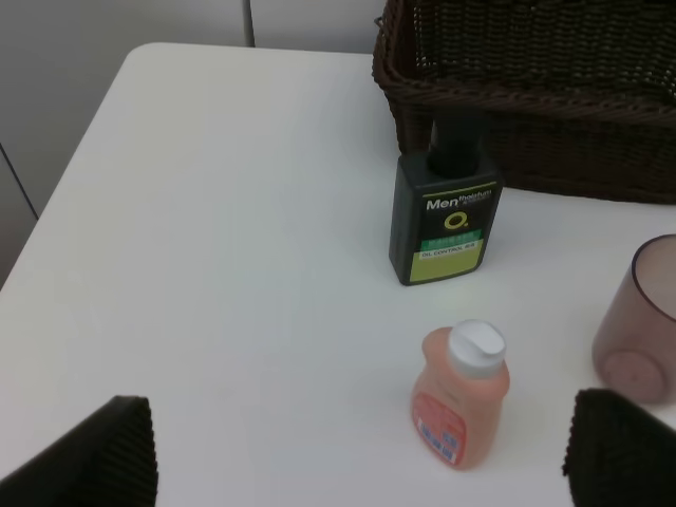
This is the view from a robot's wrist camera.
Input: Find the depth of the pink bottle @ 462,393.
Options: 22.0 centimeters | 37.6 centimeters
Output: 37.6 centimeters
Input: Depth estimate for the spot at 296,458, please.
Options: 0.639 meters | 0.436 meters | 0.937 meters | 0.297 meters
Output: 0.436 meters
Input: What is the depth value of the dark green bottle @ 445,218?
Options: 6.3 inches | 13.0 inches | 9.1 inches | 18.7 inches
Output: 18.7 inches
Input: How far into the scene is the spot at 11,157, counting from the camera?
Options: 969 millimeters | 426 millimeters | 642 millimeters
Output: 969 millimeters
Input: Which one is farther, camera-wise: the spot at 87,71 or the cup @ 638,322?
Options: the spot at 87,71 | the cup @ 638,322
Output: the spot at 87,71
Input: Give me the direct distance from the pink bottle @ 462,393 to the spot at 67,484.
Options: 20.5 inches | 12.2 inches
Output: 12.2 inches
